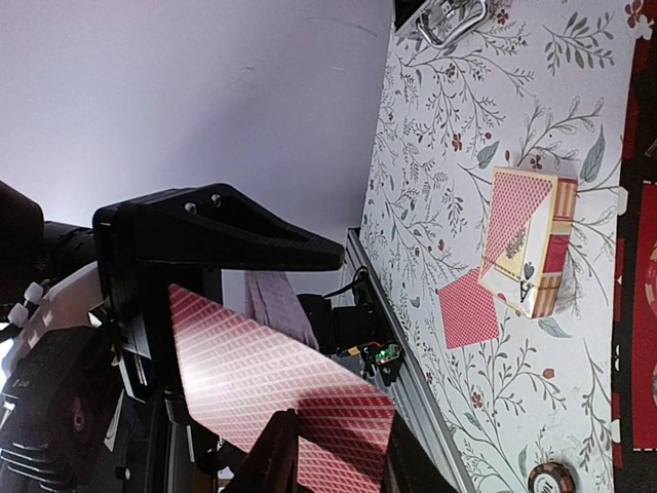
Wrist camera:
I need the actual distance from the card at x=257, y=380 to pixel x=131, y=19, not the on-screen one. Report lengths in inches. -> 22.8 inches
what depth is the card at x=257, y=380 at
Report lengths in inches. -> 3.5 inches
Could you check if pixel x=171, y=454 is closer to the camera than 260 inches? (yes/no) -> Yes
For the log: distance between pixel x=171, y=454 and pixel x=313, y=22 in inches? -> 193.7 inches
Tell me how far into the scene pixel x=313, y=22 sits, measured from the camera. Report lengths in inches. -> 18.7 inches
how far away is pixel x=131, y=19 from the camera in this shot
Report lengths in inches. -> 16.0 inches
